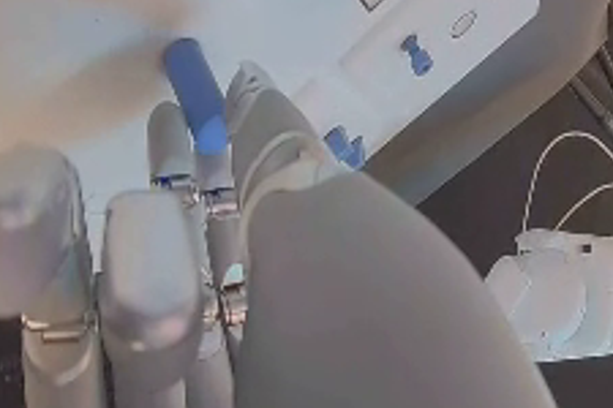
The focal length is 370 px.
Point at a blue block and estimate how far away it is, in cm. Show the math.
Position in the image: (200, 96)
Opposite edges: (177, 42), (221, 151)
Size in the image = sqrt((221 - 177)^2 + (151 - 42)^2) = 118 px
Physical size ≈ 4.1 cm
Depth = focal length * physical size / size in the image = 370 * 4.1 / 118 = 12.9 cm
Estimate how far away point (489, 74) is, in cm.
36.3
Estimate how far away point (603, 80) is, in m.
0.619
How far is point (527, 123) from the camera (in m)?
0.663
